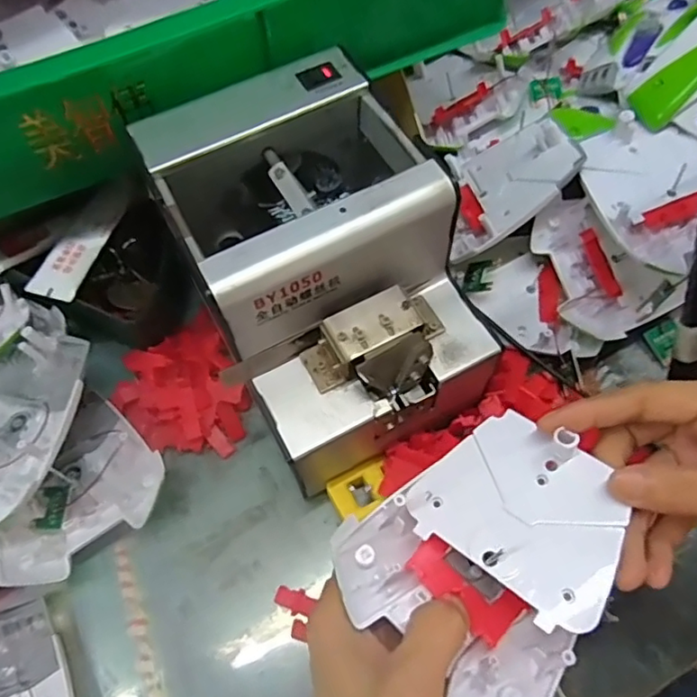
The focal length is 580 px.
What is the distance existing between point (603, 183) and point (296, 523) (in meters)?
0.279

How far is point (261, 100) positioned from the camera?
0.980ft

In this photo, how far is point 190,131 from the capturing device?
29.1 centimetres

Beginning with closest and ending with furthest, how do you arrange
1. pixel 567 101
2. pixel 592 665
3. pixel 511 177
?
pixel 592 665, pixel 511 177, pixel 567 101

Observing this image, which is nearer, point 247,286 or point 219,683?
point 247,286

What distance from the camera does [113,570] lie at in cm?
33.1

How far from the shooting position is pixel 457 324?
0.311m

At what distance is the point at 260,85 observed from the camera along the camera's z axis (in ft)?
0.988

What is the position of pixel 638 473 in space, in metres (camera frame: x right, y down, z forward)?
(0.114, 0.049, 0.228)

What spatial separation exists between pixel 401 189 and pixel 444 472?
128mm

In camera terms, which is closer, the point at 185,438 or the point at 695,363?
the point at 695,363

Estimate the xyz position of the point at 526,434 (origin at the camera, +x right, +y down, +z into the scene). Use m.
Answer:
(0.078, 0.038, 0.255)

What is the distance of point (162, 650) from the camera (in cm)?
31.0

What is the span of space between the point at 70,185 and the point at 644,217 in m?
0.348

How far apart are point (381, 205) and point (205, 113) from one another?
0.359 ft

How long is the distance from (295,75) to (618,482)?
24.7 cm

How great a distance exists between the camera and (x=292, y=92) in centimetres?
29.8

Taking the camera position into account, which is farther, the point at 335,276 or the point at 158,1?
the point at 158,1

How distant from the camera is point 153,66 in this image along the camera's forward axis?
0.985 feet

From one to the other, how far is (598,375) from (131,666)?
325 mm

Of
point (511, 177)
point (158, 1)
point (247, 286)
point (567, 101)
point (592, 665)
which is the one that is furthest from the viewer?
point (567, 101)

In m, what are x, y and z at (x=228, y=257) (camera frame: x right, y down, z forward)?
(-0.052, -0.039, 0.249)

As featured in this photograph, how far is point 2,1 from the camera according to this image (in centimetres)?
33.7
